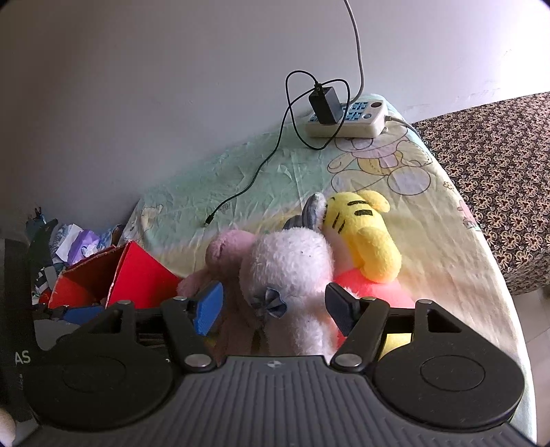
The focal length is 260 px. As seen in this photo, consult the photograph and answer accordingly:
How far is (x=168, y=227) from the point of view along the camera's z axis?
1.780ft

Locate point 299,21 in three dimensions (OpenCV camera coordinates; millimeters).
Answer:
(51, -428, 417)

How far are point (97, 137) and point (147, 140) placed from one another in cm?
17.9

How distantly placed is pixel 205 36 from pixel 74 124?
1.560 ft

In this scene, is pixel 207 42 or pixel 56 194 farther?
pixel 56 194

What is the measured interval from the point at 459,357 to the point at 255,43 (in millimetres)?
598

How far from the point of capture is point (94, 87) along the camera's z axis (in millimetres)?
483

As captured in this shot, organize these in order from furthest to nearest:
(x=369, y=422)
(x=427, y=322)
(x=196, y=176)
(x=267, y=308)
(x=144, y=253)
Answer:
(x=196, y=176) → (x=144, y=253) → (x=267, y=308) → (x=427, y=322) → (x=369, y=422)

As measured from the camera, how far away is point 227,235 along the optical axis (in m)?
0.245

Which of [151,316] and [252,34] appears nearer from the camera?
[151,316]

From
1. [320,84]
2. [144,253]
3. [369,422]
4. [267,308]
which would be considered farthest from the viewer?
[320,84]

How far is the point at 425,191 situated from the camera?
30.2cm

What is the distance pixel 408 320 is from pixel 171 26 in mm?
639

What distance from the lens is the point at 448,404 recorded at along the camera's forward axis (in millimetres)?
35

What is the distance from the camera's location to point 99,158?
646 millimetres

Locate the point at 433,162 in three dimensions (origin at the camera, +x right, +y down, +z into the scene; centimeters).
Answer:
(24.0, -9.4, 33.0)

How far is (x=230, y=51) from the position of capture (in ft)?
1.536

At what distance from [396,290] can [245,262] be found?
119 mm

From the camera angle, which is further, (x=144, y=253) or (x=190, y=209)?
(x=190, y=209)

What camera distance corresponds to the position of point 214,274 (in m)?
0.239

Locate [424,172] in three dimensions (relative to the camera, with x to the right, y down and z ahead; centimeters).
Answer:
(21.5, -7.5, 32.3)

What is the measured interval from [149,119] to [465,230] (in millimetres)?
707

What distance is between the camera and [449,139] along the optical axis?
1.622 ft
